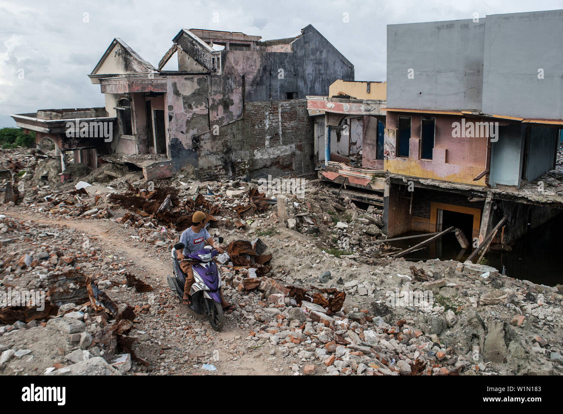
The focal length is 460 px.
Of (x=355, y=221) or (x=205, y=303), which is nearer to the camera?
(x=205, y=303)

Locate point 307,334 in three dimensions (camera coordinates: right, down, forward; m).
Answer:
(0.36, 1.78, 6.35)

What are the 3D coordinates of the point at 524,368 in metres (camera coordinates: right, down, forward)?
(3.47, 2.30, 6.50)

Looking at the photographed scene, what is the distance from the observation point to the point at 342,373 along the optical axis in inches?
206

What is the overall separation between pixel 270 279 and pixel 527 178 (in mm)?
9726

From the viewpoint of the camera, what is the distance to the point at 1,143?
23422 millimetres

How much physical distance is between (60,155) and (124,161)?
262 cm

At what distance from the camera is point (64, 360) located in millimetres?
4559

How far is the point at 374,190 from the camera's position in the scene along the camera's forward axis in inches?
704

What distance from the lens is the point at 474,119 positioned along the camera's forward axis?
13758 millimetres

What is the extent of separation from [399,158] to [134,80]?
9.87m

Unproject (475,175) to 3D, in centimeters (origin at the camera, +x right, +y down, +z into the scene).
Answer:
(610, -100, 1432)

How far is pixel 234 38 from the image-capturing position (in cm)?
2198

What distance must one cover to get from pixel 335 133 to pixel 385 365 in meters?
18.4

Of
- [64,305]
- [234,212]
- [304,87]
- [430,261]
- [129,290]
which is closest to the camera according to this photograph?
[64,305]

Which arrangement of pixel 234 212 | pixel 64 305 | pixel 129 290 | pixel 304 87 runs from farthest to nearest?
pixel 304 87
pixel 234 212
pixel 129 290
pixel 64 305

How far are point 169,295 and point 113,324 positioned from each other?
5.87ft

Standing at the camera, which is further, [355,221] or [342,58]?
[342,58]

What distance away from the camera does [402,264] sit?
11.2 meters

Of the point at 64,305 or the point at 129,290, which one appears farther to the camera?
the point at 129,290

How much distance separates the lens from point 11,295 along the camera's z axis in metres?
6.36

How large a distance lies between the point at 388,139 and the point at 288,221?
5414mm

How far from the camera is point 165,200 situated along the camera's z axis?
12836mm
